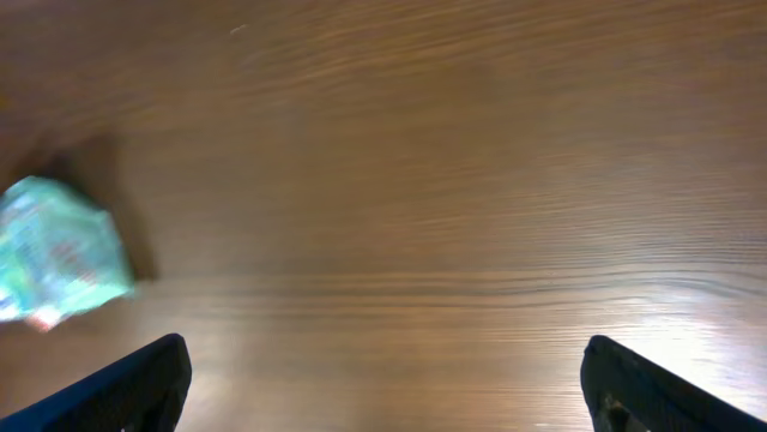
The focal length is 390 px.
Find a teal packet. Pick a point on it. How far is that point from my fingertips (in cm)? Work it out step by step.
Where the fingertips would meet: at (379, 358), depth ≈ 9.5 cm
Teal packet: at (65, 270), depth ≈ 30.0 cm
Forward = object depth - fingertip depth = 30.0 - 9.5 = 20.5 cm
Right of the fingertips ≈ -24.5 cm
Down from the fingertips ≈ 0.9 cm
Distance = sqrt(forward^2 + right^2 + down^2) = sqrt(20.5^2 + (-24.5)^2 + 0.9^2) = 32.0 cm
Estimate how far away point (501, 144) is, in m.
0.252
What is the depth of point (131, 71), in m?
0.294
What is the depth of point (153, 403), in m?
0.082
